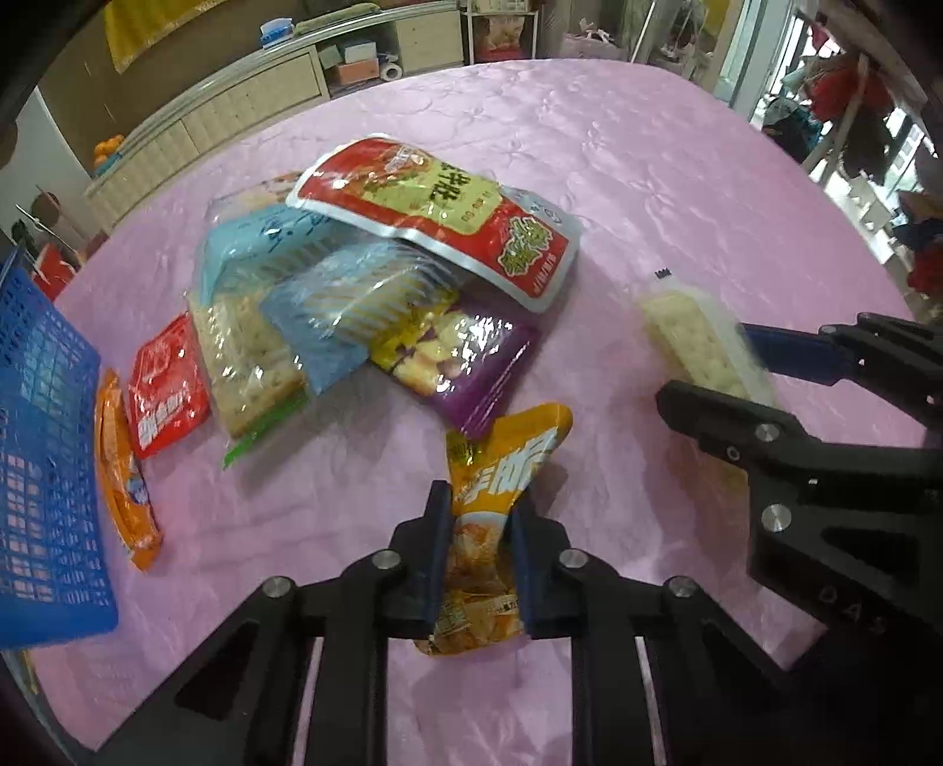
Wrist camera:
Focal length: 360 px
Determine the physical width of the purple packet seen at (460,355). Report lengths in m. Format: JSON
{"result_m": 0.048}
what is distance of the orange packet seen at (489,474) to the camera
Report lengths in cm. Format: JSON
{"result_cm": 11.7}
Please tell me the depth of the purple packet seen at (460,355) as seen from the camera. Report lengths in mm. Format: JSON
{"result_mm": 135}
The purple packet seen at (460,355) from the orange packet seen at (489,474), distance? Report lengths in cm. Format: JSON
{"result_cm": 4.6}
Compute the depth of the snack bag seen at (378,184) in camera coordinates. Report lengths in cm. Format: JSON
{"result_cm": 14.1}
